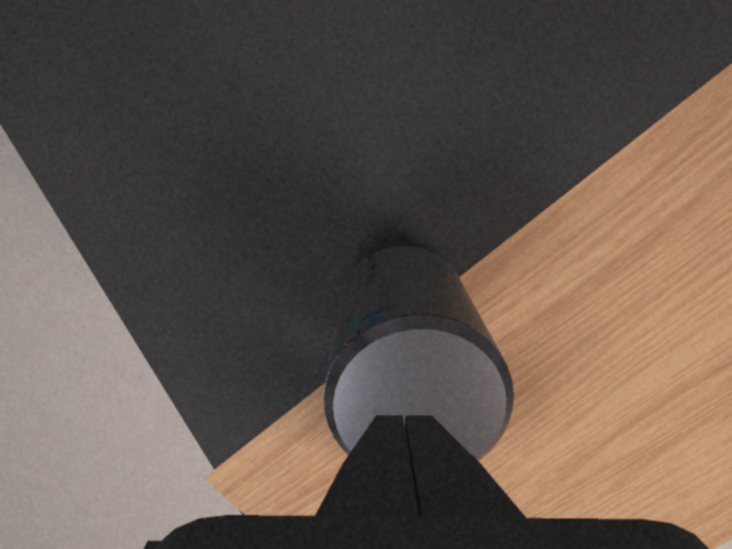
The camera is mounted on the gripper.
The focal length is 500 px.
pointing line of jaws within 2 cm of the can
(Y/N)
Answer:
Y
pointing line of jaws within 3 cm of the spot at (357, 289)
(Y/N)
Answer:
Y
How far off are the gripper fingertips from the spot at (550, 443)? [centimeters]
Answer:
22.9
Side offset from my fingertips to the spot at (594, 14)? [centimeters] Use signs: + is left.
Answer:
-10.2
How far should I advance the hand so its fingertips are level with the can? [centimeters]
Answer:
5.1
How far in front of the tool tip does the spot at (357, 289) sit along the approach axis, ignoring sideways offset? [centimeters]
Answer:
10.9
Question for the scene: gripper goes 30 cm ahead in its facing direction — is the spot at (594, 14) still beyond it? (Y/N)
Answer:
N
